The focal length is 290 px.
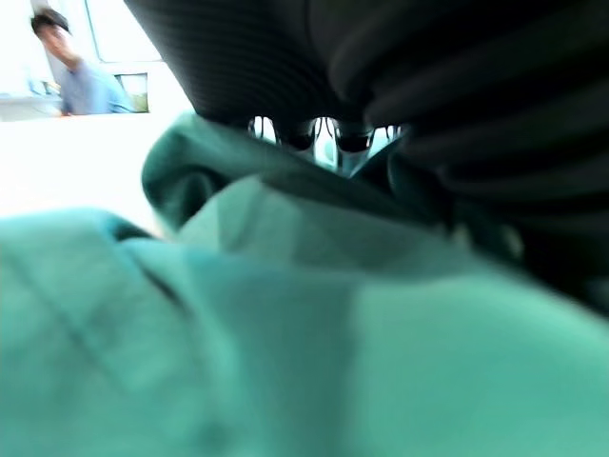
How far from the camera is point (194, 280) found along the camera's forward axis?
7.1 cm

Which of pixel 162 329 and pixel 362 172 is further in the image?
pixel 362 172

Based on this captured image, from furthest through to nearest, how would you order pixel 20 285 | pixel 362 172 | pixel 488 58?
1. pixel 362 172
2. pixel 20 285
3. pixel 488 58

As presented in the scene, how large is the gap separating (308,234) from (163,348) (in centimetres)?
4.3

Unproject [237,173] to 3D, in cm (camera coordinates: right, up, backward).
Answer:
(-2.5, 2.1, -9.6)

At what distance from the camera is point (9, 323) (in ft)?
0.219

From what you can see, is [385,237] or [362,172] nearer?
[385,237]

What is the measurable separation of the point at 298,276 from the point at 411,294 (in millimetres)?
27

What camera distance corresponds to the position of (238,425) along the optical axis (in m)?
0.064

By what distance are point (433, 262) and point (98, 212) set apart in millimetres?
93

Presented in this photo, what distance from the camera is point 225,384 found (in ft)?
0.207

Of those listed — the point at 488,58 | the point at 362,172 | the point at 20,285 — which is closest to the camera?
the point at 488,58

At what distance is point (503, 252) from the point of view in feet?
0.240

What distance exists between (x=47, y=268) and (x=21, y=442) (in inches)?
1.62

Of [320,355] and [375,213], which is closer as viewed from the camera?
[320,355]

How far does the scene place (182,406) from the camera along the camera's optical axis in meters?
0.064

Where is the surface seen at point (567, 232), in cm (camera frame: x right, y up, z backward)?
(6.0, 0.1, -6.7)

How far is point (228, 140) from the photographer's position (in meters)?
0.093

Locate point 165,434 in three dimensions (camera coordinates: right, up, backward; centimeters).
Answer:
(-3.5, -4.6, -6.8)

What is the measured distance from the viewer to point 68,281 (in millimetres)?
72

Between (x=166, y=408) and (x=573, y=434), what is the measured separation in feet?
0.271

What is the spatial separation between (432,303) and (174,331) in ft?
0.197

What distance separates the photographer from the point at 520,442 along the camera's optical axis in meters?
0.053
